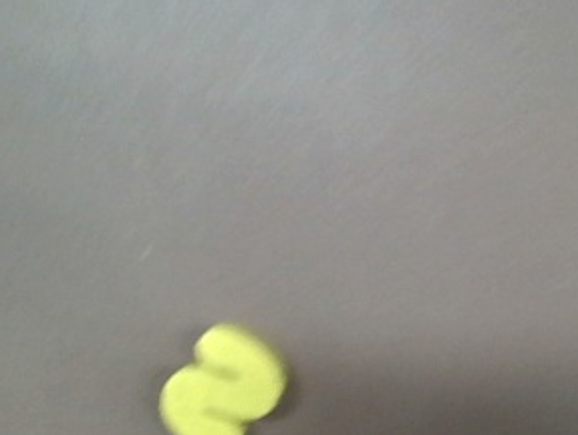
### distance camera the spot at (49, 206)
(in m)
It's about 0.169 m away.

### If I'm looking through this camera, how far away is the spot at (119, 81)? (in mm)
That's 167 mm.

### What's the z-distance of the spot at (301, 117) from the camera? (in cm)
I'd say 16.1 cm.

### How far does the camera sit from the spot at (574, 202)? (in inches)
6.0 in, roughly.

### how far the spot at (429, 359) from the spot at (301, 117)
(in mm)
roughly 56 mm

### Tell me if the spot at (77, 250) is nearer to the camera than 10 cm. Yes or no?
no

